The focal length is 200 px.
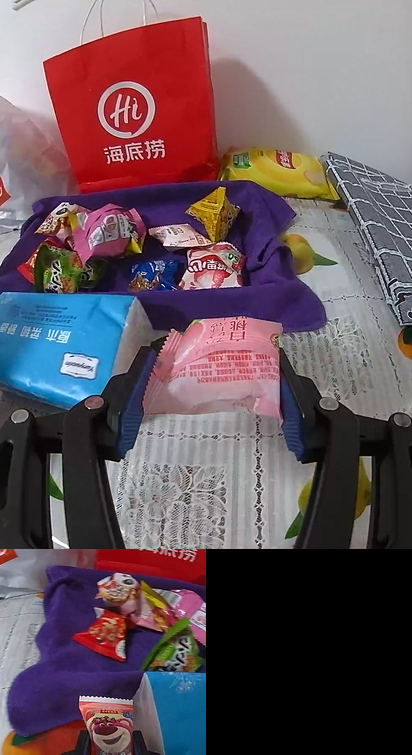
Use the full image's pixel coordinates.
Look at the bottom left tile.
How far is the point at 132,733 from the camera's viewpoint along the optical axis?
0.344ft

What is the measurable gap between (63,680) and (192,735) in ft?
0.313

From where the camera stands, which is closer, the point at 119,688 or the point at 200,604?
the point at 119,688

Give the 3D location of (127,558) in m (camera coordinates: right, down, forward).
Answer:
(0.039, -0.157, 0.295)

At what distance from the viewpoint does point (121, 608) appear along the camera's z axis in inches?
8.76

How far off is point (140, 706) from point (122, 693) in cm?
2.2

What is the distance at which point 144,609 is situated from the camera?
0.244 meters

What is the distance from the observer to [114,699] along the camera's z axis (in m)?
0.133

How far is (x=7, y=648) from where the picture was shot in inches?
8.30

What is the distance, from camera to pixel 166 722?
0.098m

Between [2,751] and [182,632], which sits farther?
[182,632]

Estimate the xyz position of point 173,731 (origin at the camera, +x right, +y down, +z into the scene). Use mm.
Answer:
(39, 42, 94)

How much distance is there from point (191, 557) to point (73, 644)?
0.837 ft

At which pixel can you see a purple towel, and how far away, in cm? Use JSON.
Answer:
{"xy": [46, 682], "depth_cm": 13.8}

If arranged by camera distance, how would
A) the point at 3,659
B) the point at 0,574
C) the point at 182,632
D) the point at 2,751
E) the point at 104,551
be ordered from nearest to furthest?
the point at 2,751, the point at 182,632, the point at 3,659, the point at 0,574, the point at 104,551

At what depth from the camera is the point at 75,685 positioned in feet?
0.462

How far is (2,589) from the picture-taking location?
28.2 centimetres

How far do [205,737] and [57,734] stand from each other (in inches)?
4.41
